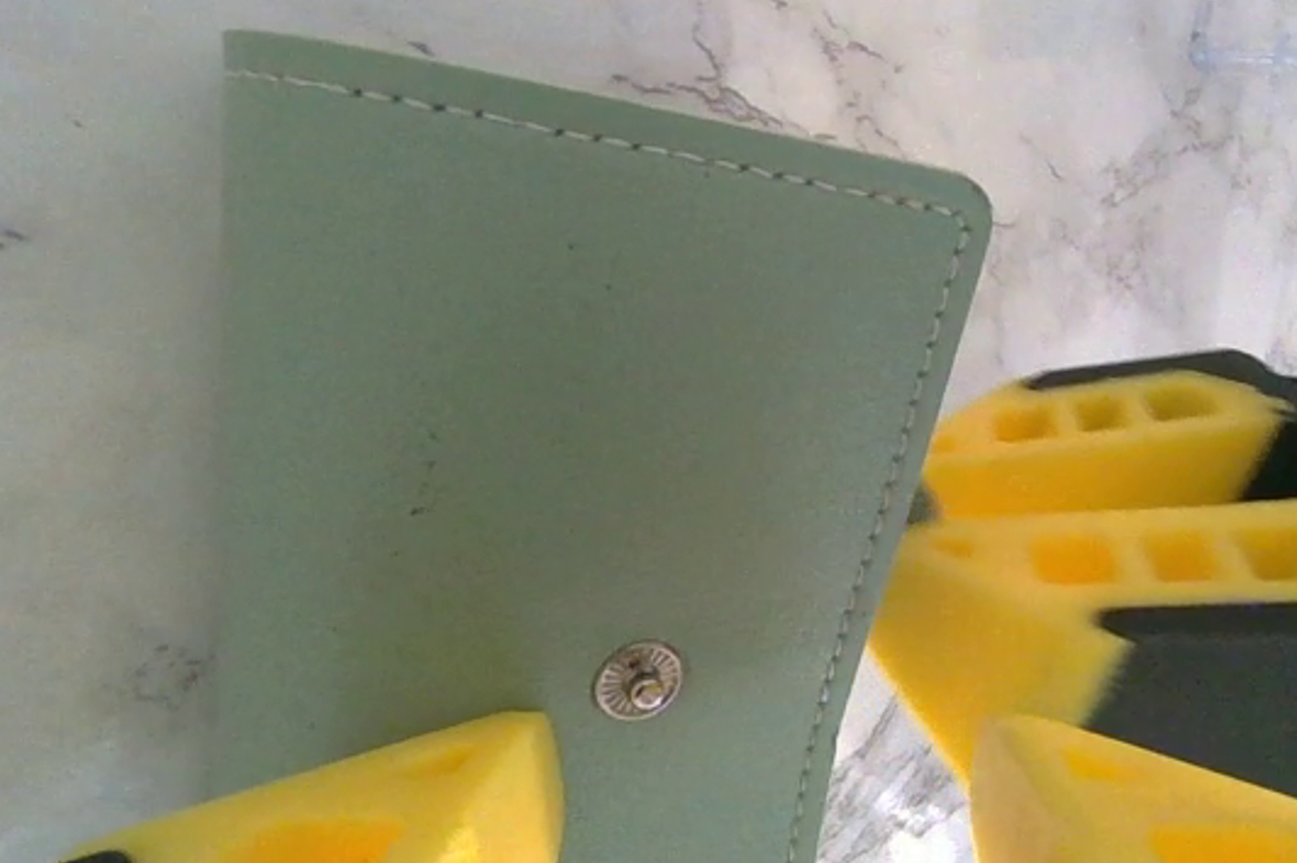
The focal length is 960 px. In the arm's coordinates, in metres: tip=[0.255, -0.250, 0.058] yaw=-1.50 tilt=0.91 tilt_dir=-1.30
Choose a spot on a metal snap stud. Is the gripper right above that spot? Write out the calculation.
Metal snap stud: at (639, 681)
Spot straight below the gripper: (719, 740)
Gap right in the picture: about -0.005 m
Gap up in the picture: about 0.007 m
Picture right, in the arm's axes = (cos(yaw), sin(yaw)) = (cos(-1.50), sin(-1.50)) = (0.071, -0.997)
Picture up, in the arm's axes = (-sin(yaw), cos(yaw)) = (0.997, 0.071)
Move = gap right * picture right + gap up * picture up = -0.005 * (0.071, -0.997) + 0.007 * (0.997, 0.071) = (0.007, 0.005) m
Goal = tip + move = (0.255, -0.250) + (0.007, 0.005) = (0.262, -0.245) m
Distance to move = sqrt(0.007^2 + 0.005^2) = 0.009 m
Lined up (within 0.02 m)? 0.009 < 0.02, so yes
